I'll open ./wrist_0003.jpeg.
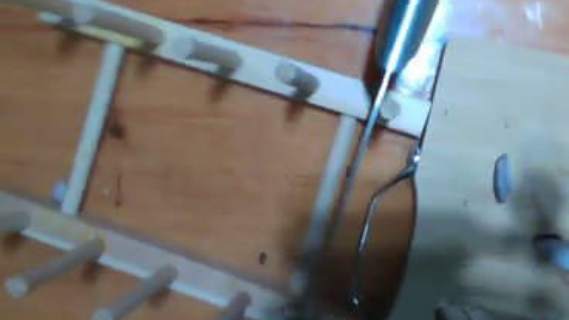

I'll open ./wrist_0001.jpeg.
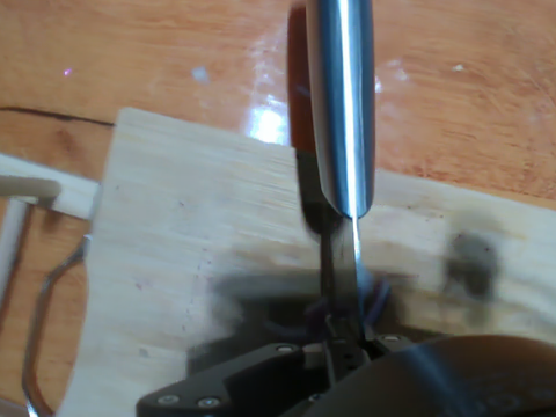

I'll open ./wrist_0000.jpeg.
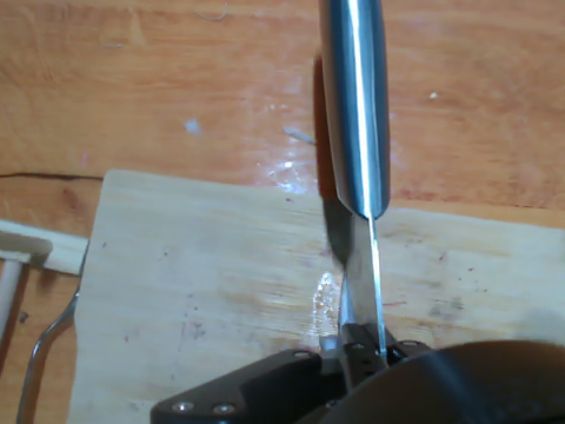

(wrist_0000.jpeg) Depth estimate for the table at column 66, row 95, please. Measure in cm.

~30.6 cm

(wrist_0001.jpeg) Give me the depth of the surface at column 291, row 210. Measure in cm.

~25.9 cm

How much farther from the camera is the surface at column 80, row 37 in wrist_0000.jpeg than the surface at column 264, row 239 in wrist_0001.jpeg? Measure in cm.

5.4 cm

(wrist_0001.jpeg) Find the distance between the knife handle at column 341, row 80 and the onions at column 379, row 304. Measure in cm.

~12.7 cm

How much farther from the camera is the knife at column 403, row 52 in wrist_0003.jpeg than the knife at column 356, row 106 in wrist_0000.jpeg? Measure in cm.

10.0 cm

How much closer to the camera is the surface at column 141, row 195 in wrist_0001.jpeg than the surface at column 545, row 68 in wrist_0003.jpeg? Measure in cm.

9.6 cm

